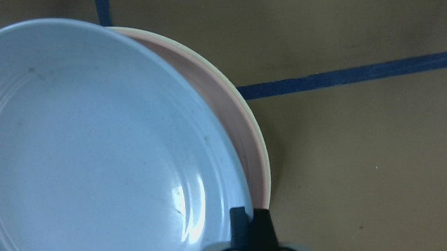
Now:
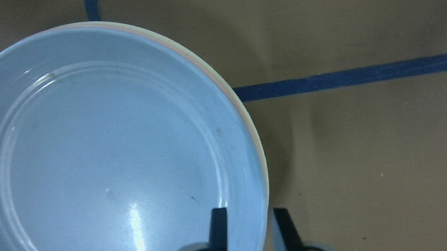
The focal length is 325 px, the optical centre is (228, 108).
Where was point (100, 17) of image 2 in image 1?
[111, 22]
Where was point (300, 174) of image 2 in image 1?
[299, 167]
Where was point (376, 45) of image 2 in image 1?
[369, 46]
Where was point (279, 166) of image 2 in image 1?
[280, 160]
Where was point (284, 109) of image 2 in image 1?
[284, 106]
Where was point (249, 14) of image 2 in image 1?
[251, 18]
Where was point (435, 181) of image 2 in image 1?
[426, 172]
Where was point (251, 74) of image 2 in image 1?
[253, 74]
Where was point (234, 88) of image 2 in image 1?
[238, 87]
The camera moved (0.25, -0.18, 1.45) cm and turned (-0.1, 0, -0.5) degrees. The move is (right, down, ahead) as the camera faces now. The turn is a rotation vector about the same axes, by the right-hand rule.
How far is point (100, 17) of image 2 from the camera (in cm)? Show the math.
Match in image 1: (111, 22)
Lens distortion: small
Without the rotation = (111, 22) rotated by (0.1, 0, 0.5) degrees = (112, 20)
Parallax in x = 112 − 100 = 12 px
Pixels from centre = 112 − 228 = -116 px
Depth = (focal length × move right − pixels from centre × move ahead) ÷ parallax = (325 × 0.25 − (-116) × 1.45) ÷ 12 = (81.25 − (-168.2)) ÷ 12 = 249.45 ÷ 12 = 20.8 cm
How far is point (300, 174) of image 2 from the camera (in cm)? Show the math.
Match in image 1: (299, 167)
Lens distortion: small
Without the rotation = (299, 167) rotated by (0.1, 0, 0.5) degrees = (298, 167)
Parallax in y = 167 − 174 = -7 px, too small to triangulate
Depth ≈ 21.4 cm
